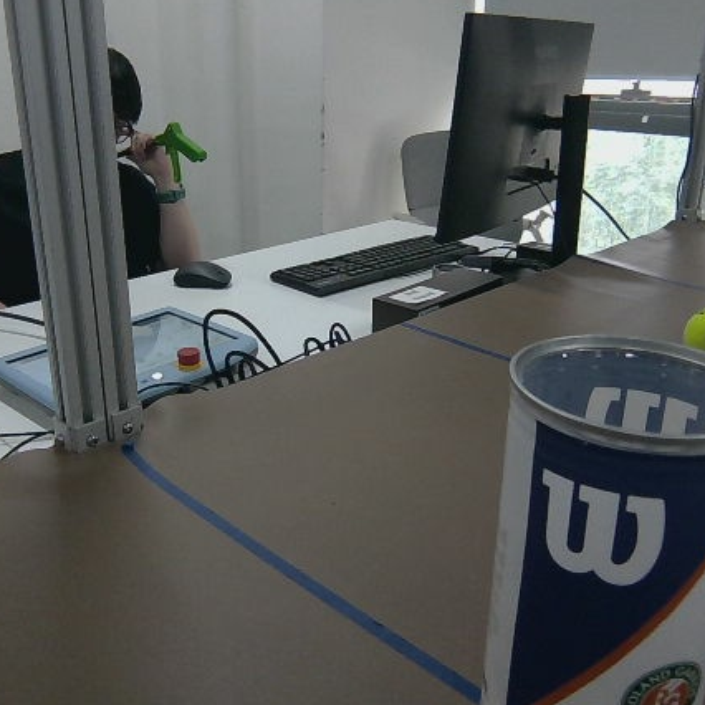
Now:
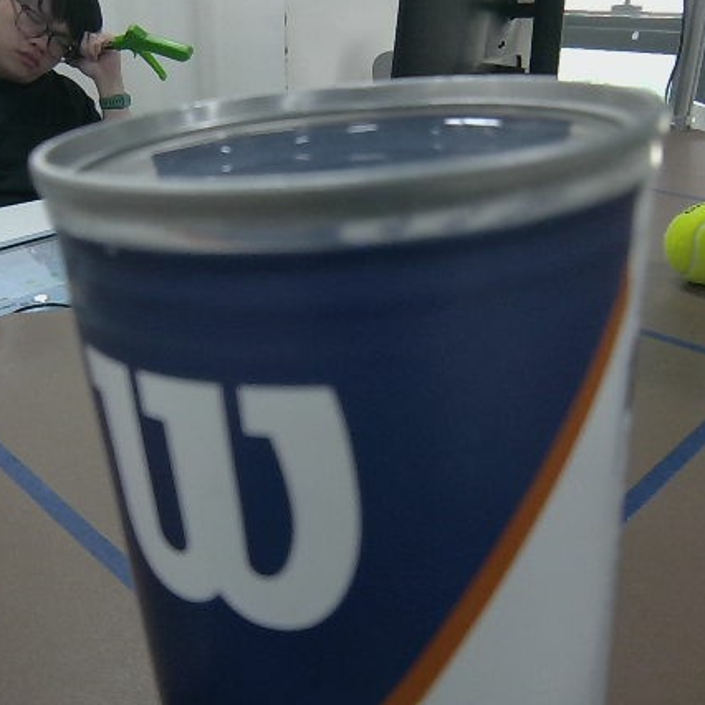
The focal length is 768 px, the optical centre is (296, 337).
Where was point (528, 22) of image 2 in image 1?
[556, 133]
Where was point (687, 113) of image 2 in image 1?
[697, 205]
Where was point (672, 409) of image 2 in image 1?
hidden
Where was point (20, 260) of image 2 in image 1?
hidden
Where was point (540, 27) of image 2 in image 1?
[567, 138]
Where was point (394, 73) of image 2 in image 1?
[446, 183]
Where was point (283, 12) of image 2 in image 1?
[321, 102]
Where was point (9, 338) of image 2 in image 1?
[171, 415]
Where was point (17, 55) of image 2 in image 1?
hidden
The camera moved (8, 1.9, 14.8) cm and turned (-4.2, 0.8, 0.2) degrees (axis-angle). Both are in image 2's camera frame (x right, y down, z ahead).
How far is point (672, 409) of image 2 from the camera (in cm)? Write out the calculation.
Same point in image 1: hidden, so can't triangulate
Estimated depth ≈ 44.8 cm
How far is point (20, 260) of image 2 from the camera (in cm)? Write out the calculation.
Same point in image 1: hidden, so can't triangulate
Estimated depth ≈ 89.9 cm
